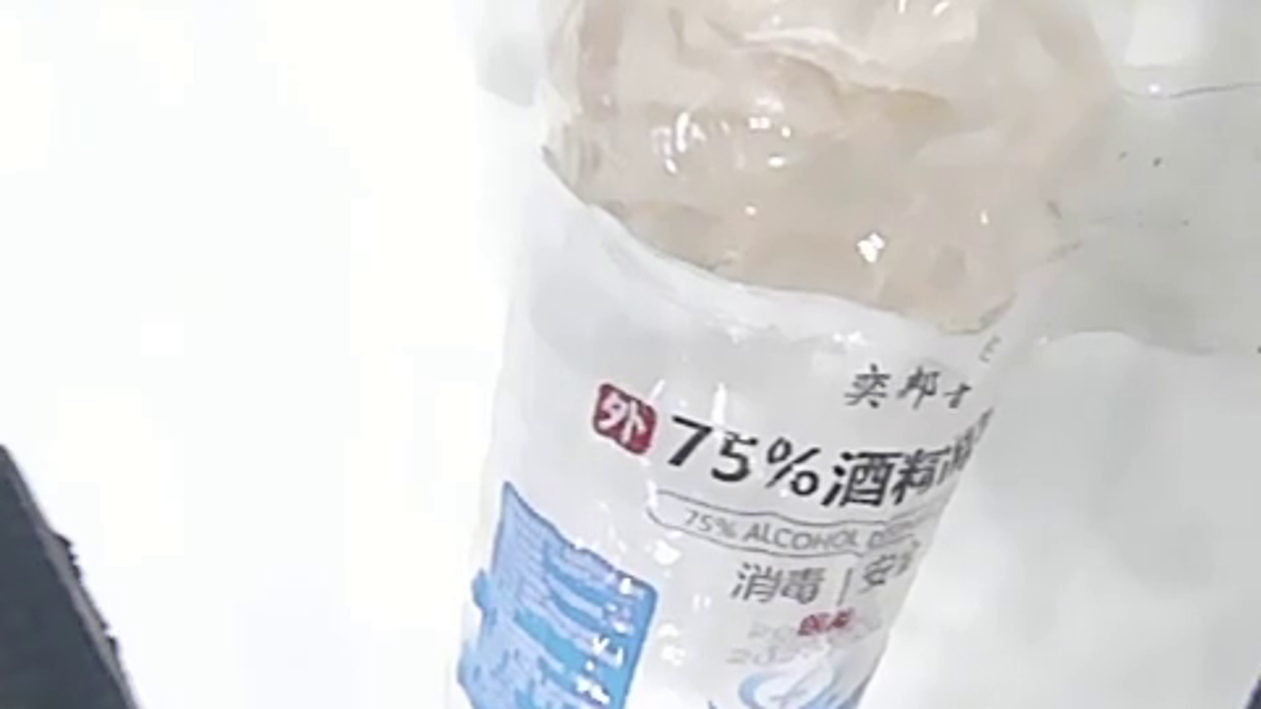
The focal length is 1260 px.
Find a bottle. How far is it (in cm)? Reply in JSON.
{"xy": [825, 92], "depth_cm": 12.0}
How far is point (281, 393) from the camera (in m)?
0.22
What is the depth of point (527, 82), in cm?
17.8
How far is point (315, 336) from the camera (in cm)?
21.4
